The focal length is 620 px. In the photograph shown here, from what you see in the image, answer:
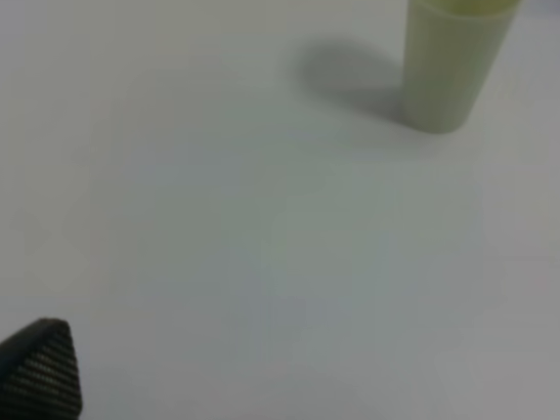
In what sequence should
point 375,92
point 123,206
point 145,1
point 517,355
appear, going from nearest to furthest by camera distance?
1. point 517,355
2. point 123,206
3. point 375,92
4. point 145,1

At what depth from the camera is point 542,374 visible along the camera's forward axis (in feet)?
1.13

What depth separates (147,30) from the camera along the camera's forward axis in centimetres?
55.2

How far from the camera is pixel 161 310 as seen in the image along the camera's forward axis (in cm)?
37.6

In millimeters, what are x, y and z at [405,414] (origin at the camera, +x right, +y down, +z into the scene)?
(67, 109, 332)

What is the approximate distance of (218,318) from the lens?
0.37 meters

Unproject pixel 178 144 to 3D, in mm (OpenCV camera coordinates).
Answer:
(-76, -49, 466)

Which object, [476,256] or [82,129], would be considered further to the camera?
[82,129]

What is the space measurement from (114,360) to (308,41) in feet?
1.04

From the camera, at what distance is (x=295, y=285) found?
1.265ft

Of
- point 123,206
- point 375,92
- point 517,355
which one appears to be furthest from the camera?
point 375,92

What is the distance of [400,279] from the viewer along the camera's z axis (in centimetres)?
38.6

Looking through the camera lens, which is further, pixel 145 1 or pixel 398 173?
pixel 145 1

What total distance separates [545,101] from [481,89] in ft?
0.22

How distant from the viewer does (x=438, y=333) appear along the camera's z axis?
36.2 cm

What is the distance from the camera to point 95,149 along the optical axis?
0.47m

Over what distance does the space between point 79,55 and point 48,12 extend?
2.87 inches

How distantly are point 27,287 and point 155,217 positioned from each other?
3.53 inches

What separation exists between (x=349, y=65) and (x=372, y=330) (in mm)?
245

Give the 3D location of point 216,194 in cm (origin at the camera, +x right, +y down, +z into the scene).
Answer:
(-4.4, -1.1, 43.5)

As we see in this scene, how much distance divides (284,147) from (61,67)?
208mm

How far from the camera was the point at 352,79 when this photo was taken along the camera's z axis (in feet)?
1.66

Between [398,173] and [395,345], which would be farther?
[398,173]
